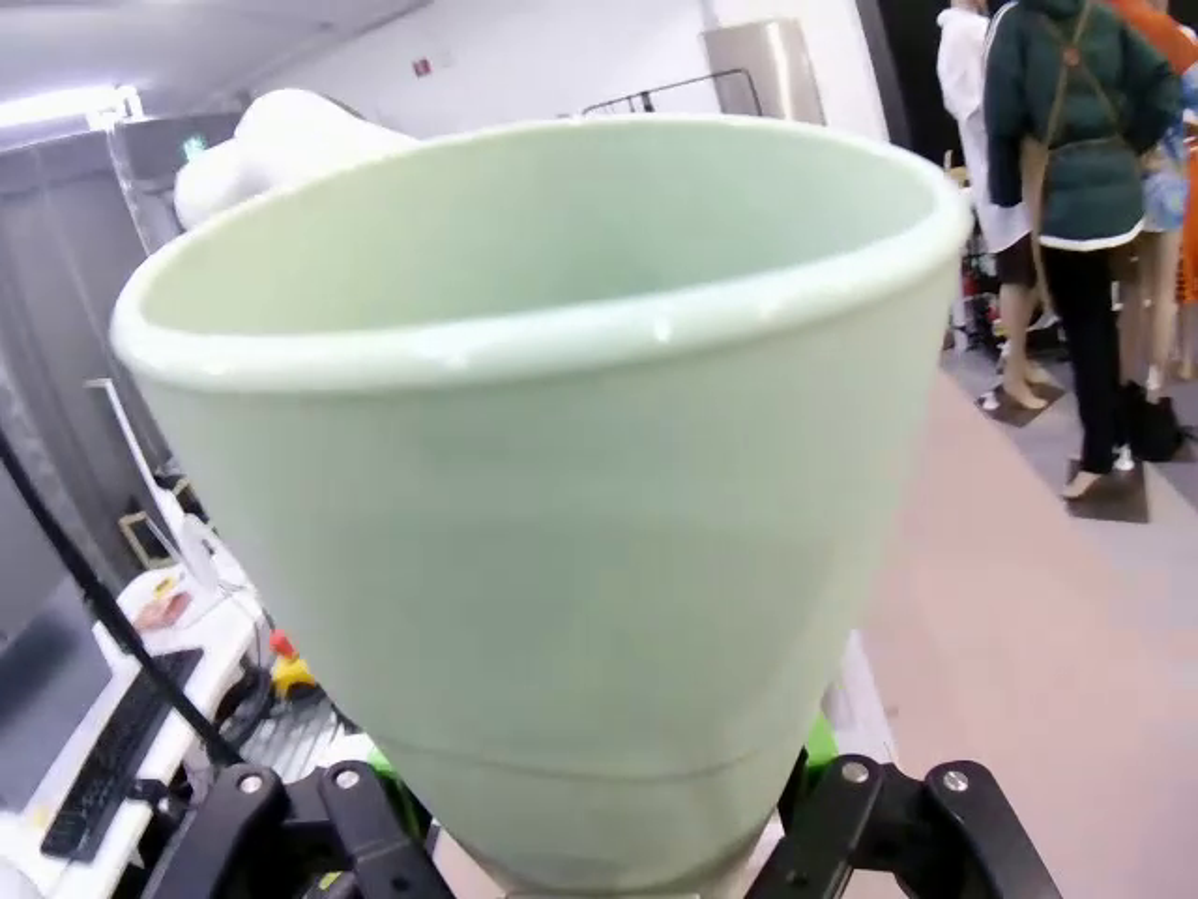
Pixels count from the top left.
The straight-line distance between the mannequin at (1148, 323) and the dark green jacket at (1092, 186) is 64.1 centimetres.
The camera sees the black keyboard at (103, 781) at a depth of 70.1 centimetres.
